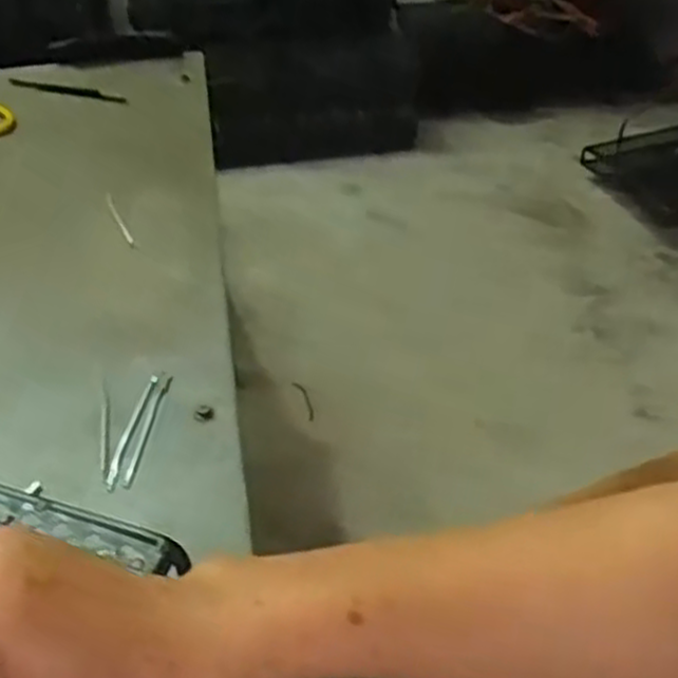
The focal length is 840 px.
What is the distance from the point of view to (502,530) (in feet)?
1.125

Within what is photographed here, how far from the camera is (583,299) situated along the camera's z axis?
62.67 inches

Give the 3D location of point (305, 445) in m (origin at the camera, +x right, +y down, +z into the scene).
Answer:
(-0.052, 0.164, 1.312)

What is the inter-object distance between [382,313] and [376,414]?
245 millimetres

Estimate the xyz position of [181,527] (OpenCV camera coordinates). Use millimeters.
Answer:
(-97, 116, 520)

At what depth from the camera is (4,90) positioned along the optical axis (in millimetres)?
1031

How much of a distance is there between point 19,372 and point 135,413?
0.106m

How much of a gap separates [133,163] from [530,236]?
1.102m

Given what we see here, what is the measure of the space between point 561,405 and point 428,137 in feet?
3.140

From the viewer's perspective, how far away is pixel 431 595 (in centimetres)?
31.6

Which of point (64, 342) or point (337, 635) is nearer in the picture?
point (337, 635)

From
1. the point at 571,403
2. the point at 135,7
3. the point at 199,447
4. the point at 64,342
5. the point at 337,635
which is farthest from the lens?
the point at 135,7

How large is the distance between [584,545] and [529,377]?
120.3 cm

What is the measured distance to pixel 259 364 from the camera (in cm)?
142.1

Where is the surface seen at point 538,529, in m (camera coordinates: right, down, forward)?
(0.080, 0.077, 0.343)

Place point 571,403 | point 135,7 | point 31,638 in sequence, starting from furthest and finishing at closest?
point 135,7, point 571,403, point 31,638

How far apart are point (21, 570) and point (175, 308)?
16.68 inches

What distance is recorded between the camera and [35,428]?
590 millimetres

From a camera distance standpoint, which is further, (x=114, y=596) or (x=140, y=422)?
(x=140, y=422)

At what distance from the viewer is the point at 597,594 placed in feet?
1.077

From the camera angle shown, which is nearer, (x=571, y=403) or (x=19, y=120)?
(x=19, y=120)

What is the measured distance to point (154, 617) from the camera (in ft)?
0.934

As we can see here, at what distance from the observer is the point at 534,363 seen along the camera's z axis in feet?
5.007
